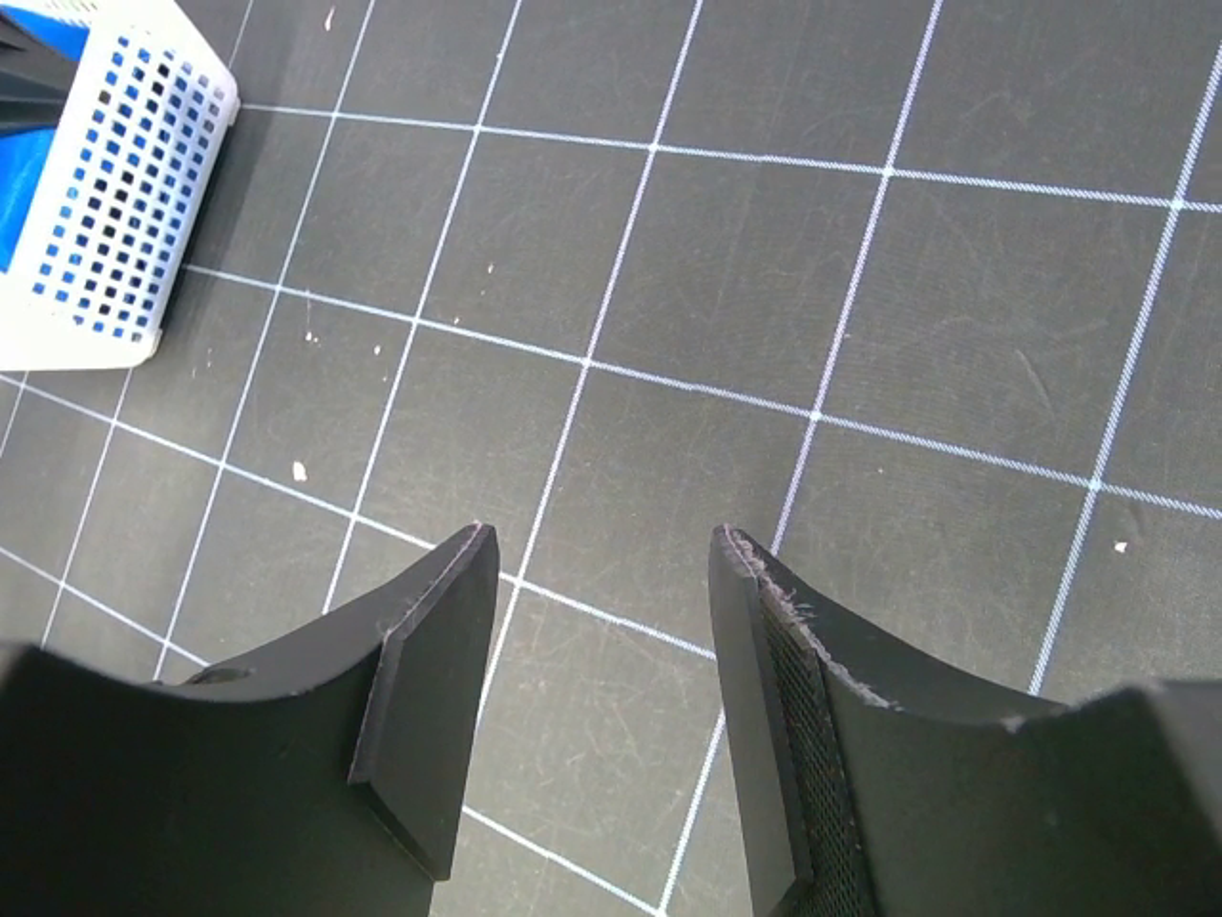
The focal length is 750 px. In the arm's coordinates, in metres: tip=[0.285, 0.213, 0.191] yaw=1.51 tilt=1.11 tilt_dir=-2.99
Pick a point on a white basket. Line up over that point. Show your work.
White basket: pixel (149, 113)
Going straight down, the gripper lands at: (771, 577)
Error right in the image ~ -0.312 m
Error up in the image ~ 0.247 m
Image right, in the arm's axes = (cos(yaw), sin(yaw)) = (cos(1.51), sin(1.51)) = (0.061, 0.998)
Image up, in the arm's axes = (-sin(yaw), cos(yaw)) = (-0.998, 0.061)
Move = error right * image right + error up * image up = -0.312 * (0.061, 0.998) + 0.247 * (-0.998, 0.061) = (-0.266, -0.296) m
Goal = tip + move = (0.285, 0.213) + (-0.266, -0.296) = (0.019, -0.083) m
Length of the move = sqrt((-0.266)**2 + (-0.296)**2) = 0.398 m
Lined up to begin with (within 0.02 m)? 0.398 >= 0.02, so no
